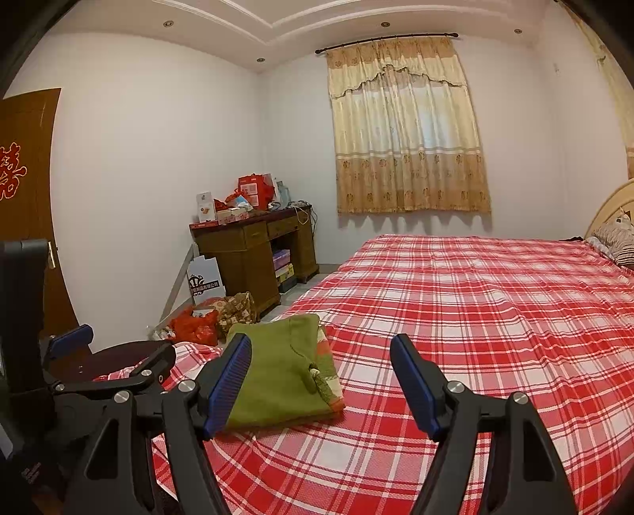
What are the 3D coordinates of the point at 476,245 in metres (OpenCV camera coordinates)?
(0.856, -0.150, 1.120)

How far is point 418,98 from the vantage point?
1733mm

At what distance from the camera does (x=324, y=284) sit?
0.823 metres

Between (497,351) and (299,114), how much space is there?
2.803m

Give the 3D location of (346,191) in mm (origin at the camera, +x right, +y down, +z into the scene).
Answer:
(277, -818, 2345)

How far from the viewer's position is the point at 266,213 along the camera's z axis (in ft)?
6.311

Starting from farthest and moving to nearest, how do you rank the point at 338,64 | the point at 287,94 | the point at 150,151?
1. the point at 287,94
2. the point at 338,64
3. the point at 150,151

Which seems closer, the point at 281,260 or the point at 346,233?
the point at 281,260

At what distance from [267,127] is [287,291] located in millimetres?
1958

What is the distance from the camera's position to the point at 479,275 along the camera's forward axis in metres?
0.732

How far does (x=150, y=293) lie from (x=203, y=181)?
1072mm

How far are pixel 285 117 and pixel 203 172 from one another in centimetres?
121.7

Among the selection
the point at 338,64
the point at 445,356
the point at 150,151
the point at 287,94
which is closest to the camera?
the point at 445,356

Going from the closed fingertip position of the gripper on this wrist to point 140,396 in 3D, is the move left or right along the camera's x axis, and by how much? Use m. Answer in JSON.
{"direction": "left", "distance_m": 0.078}

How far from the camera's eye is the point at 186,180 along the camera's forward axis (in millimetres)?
1714

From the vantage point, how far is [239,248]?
66.92 inches

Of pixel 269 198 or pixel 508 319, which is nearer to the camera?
pixel 508 319

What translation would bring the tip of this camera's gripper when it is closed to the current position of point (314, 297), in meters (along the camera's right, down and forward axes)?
(-0.014, 0.037, 0.595)

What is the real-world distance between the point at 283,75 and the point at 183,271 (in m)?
2.501

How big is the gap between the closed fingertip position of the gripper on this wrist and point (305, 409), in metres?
0.193

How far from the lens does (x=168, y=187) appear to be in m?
1.566

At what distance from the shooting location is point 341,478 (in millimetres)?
207

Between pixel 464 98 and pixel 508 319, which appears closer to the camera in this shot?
pixel 508 319

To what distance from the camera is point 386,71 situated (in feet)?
5.659

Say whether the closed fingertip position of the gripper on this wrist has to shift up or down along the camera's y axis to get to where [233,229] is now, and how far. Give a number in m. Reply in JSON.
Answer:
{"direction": "up", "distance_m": 0.347}

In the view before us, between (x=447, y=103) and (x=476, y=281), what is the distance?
78.98 inches

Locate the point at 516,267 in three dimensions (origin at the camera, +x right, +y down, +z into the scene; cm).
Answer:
(79.8, -2.2, 74.6)
